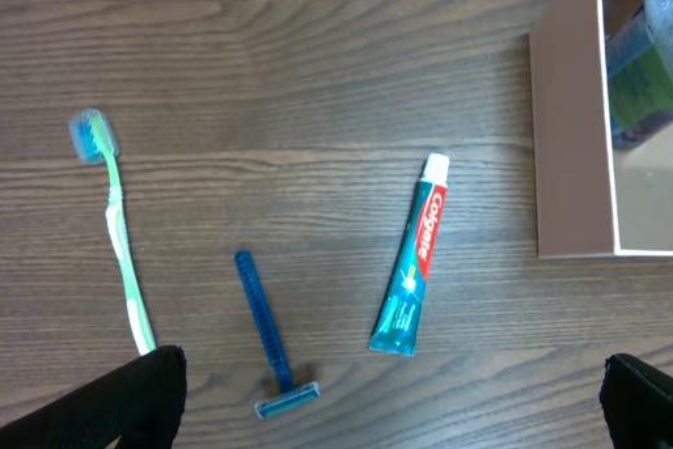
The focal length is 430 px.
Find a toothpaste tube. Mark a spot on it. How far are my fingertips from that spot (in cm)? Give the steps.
Where the fingertips would meet: at (392, 367), depth ~ 9.5 cm
Toothpaste tube: at (393, 335), depth ~ 30.1 cm
Ahead = object depth - fingertip depth = 30.1 - 9.5 = 20.6 cm
Right of the fingertips ~ -0.2 cm
Down from the fingertips ~ 5.0 cm
Total distance = sqrt(ahead**2 + right**2 + down**2) = sqrt(20.6**2 + (-0.2)**2 + 5.0**2) = 21.2 cm
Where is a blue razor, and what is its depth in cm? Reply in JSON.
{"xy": [295, 397], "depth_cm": 28.6}
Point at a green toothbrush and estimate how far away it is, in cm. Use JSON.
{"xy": [94, 142], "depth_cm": 30.1}
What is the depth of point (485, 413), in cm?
30.8
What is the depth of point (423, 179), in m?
0.307
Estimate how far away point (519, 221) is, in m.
0.327
